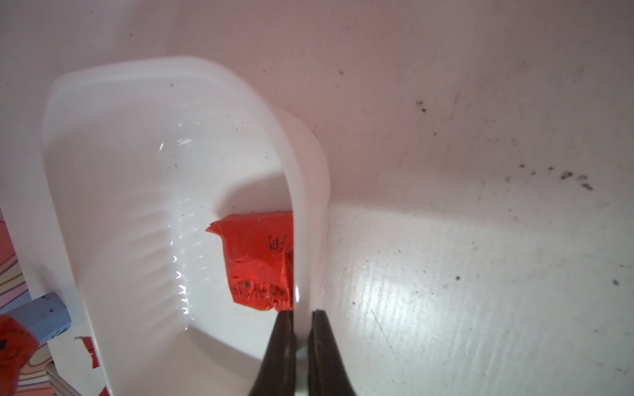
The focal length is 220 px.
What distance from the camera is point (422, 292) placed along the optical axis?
0.13 meters

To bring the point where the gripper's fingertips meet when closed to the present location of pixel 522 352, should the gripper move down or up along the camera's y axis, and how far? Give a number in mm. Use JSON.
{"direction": "down", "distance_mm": 23}

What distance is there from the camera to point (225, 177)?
15.4 cm

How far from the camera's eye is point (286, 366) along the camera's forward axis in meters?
0.07

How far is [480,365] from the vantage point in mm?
123

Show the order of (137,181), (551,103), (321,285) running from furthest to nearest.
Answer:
(137,181) → (321,285) → (551,103)

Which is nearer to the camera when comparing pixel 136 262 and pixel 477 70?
pixel 477 70

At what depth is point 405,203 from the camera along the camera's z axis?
0.388 ft

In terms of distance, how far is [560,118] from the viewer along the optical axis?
8.9 cm

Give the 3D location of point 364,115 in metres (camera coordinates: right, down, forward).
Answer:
(0.029, -0.040, 0.116)

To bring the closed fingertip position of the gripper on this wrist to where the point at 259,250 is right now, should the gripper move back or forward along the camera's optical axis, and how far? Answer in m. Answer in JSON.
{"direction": "forward", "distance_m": 0.028}

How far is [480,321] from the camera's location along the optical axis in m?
0.12

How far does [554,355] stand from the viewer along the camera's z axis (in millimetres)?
108

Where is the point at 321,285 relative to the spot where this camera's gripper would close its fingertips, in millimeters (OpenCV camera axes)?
(8, 4, 52)

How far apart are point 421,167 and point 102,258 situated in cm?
22.3

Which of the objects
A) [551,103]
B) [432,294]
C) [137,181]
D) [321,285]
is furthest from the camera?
[137,181]

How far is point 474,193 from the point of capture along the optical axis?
0.346 feet

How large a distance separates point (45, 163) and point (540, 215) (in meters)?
0.26

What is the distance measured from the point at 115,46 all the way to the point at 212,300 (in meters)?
0.21

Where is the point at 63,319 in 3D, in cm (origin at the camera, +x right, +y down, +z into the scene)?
(-39.0, 18.0, 35.2)

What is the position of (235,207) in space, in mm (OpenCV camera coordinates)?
(-51, 6, 156)

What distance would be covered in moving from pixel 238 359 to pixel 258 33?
0.24 metres

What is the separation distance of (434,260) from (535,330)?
0.05m

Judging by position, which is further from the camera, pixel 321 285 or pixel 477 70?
pixel 321 285

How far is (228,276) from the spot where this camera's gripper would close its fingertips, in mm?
60

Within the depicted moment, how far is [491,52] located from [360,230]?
9.6cm

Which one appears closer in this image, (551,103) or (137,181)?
(551,103)
